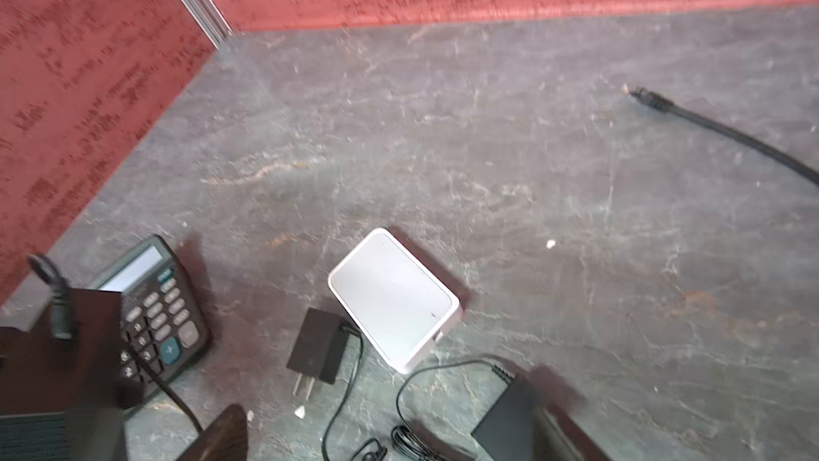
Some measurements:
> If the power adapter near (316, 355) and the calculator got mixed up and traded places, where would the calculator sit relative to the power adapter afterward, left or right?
Right.
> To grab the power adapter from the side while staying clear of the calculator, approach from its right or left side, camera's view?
Right.
